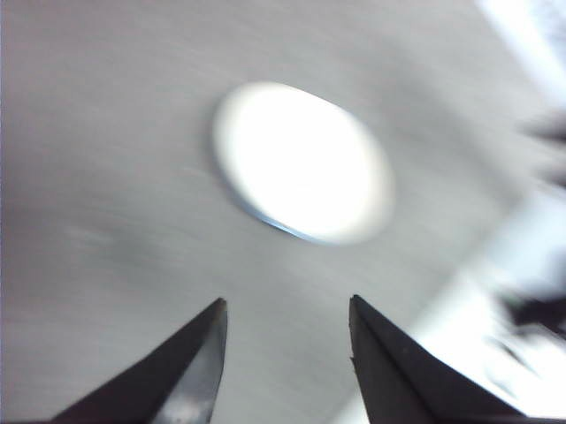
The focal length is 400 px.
From where the picture was taken, the white plate at (x=302, y=162) is about 0.497m away.
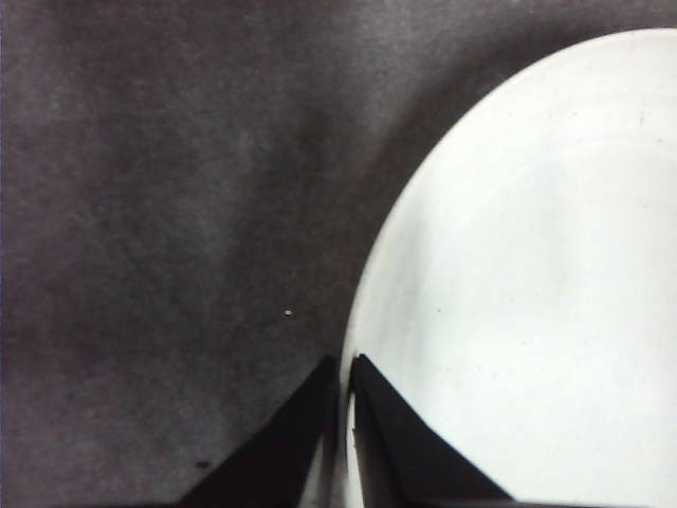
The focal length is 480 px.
From where the picture was taken, the desk at (x=160, y=212) is about 0.134m away.
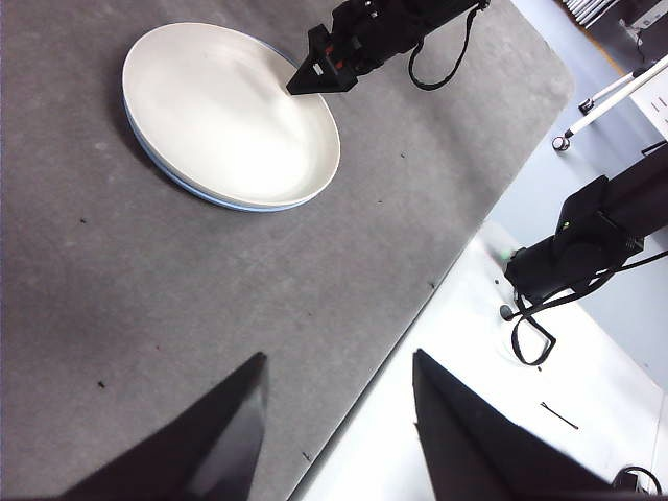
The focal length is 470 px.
From where the picture was taken, the black stand at (x=574, y=239) is about 0.461m away.
